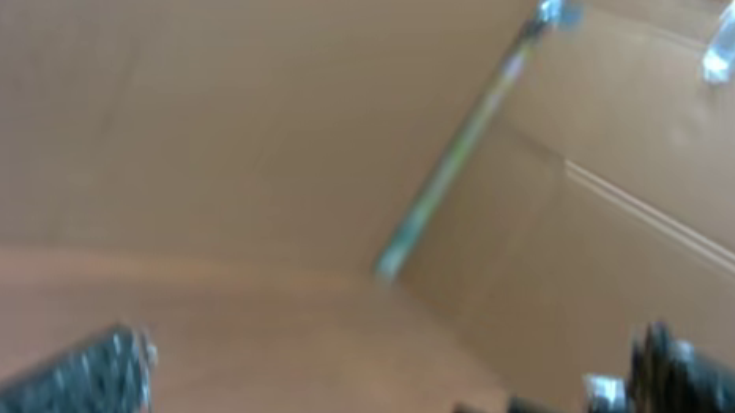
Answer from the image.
Can you tell how far the cardboard wall near [202, 66] is from the camera?
Answer:
27.4 inches
Can you tell if the point at [220, 19] is closer to the camera than the point at [264, 210]? True or false?
Answer:
true
Along the viewing direction, how far away is the point at [473, 306]?
Answer:
43.1 inches
